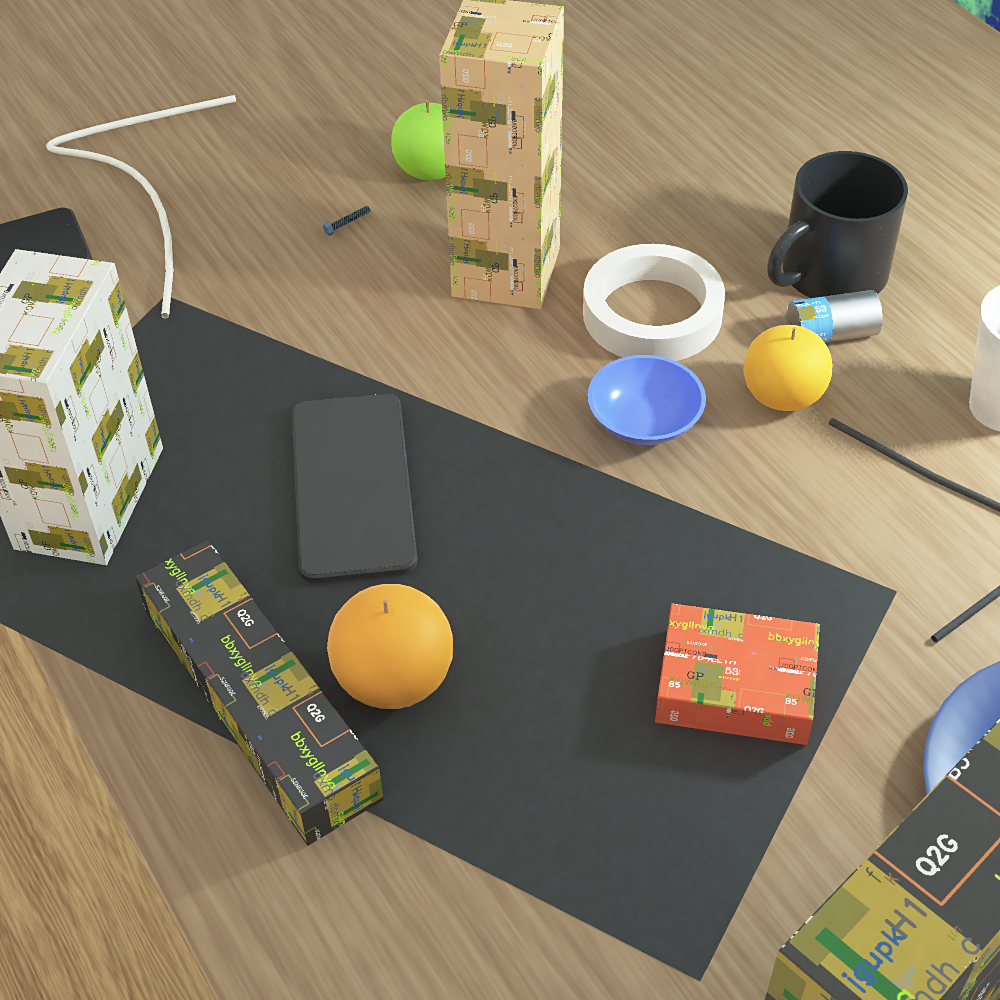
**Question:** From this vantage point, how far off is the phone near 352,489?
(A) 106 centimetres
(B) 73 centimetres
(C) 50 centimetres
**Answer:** A

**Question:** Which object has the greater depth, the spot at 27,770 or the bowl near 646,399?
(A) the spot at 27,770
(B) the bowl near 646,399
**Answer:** A

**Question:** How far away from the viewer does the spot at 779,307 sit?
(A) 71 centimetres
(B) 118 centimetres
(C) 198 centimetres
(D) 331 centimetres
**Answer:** B

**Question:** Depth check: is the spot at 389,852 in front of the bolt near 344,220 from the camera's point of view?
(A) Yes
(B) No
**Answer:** A

